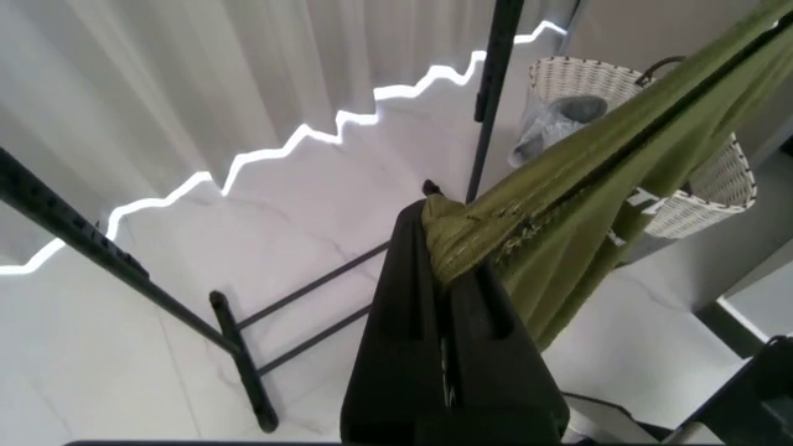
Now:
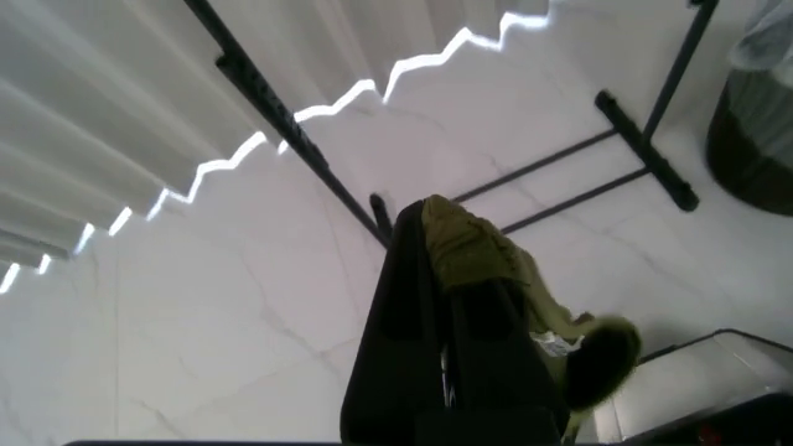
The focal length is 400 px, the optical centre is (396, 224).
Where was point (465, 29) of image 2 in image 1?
[304, 125]
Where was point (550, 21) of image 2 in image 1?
[380, 118]
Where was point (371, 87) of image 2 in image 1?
[208, 178]
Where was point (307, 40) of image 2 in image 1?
[132, 132]
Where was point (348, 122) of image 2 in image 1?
[184, 213]
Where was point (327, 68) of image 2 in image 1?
[157, 161]
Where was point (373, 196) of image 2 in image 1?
[214, 293]
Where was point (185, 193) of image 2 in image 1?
out of view
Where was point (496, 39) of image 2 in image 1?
[334, 134]
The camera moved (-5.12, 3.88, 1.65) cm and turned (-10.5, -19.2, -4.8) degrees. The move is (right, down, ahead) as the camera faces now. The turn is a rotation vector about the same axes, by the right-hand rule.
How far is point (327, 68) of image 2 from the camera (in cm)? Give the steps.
Same point in image 1: (157, 161)
Lens distortion: small
Without the rotation = (157, 161) rotated by (10.5, 19.2, 4.8) degrees = (315, 82)
Shift in y = 82 - 68 = 14 px
Pixels from centre = 82 - 224 = -142 px
Depth = (focal length * move down - pixels from centre * move ahead) / shift = (400 * 3.88 - (-142) * 1.65) / 14 = (1552 - (-234.3)) / 14 = 1786.3 / 14 = 127.6 cm
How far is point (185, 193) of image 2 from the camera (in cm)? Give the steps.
Same point in image 1: out of view, so can't triangulate
Depth ~ 145.8 cm
